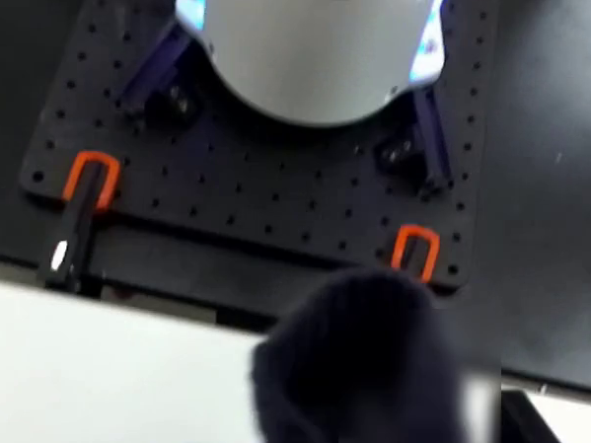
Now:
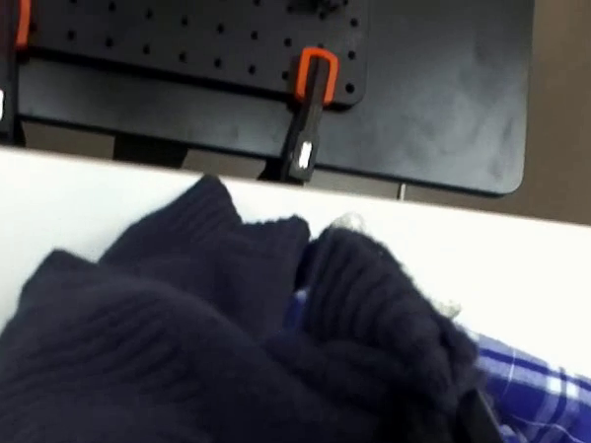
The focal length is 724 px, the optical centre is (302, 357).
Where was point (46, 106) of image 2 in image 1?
[120, 269]
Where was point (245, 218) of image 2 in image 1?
hidden
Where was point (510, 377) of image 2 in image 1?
out of view
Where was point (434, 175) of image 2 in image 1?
[555, 370]
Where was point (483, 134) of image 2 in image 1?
out of view
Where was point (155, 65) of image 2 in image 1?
[239, 236]
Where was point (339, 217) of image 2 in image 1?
hidden
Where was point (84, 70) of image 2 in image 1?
[165, 238]
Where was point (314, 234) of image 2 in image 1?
hidden
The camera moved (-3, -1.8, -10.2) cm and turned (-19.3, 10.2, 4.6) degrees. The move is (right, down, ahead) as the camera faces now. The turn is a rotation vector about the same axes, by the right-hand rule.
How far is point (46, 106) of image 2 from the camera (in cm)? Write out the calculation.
Match in image 1: (120, 269)
Lens distortion: small
With the camera's turn undone = (120, 269) rotated by (19.3, -10.2, -4.6) degrees = (-74, 8)
Shift in x = -74 − 46 = -120 px
Pixels from centre = -74 − 302 = -376 px
Depth = (focal length × move right − pixels from centre × move ahead) / shift = (724 × (-3) − (-376) × (-10.2)) / (-120) = (-2172 − 3835.2) / (-120) = -6007.2 / (-120) = 50.1 cm
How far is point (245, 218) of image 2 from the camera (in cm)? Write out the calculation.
Match in image 1: hidden, so can't triangulate
Depth ≈ 47.3 cm
